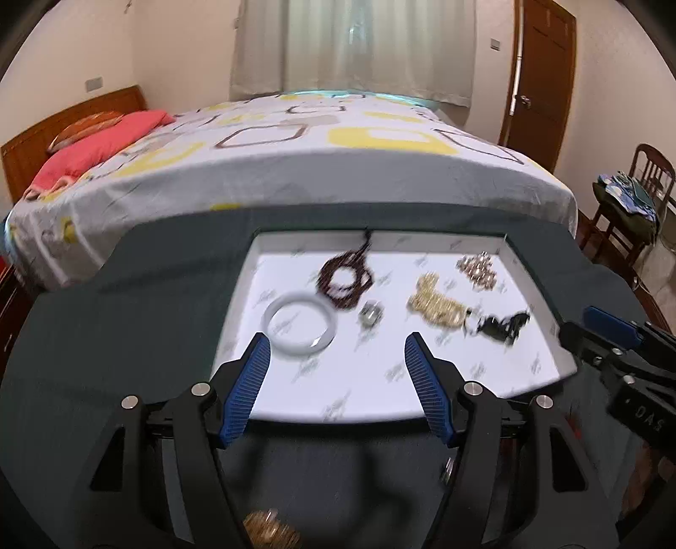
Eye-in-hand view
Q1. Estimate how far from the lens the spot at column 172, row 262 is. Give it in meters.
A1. The spot at column 172, row 262 lies at roughly 0.313m from the camera.

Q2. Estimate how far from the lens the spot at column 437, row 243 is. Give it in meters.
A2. The spot at column 437, row 243 lies at roughly 0.304m from the camera.

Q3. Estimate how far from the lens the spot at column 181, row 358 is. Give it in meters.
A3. The spot at column 181, row 358 lies at roughly 0.201m from the camera.

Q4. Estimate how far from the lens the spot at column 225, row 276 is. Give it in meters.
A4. The spot at column 225, row 276 lies at roughly 0.289m from the camera.

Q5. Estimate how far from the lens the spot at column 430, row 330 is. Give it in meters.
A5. The spot at column 430, row 330 lies at roughly 0.230m from the camera.

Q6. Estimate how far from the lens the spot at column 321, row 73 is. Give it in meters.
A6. The spot at column 321, row 73 lies at roughly 1.291m from the camera.

